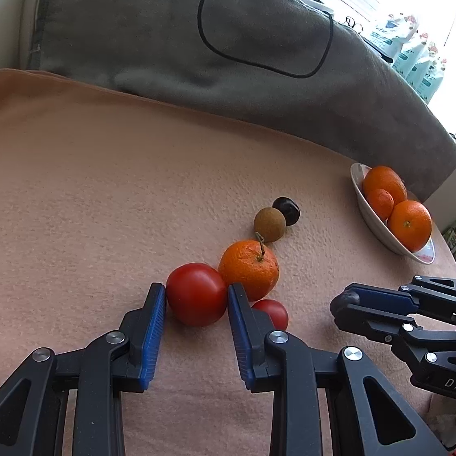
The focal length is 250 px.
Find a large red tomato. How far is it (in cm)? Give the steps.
Location: (196, 290)
Edges: (196, 262), (196, 326)
Size in pixels = 326 - 262 = 64 px
Physical size ≈ 3.2 cm
Depth = focal length × physical size / size in pixels = 250 × 3.2 / 64 = 12.5 cm
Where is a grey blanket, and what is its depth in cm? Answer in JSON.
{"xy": [116, 20], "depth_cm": 19.1}
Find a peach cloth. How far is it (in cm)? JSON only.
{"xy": [42, 229], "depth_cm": 13.3}
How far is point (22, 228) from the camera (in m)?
0.128
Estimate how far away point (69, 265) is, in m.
0.126
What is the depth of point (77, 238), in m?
0.138
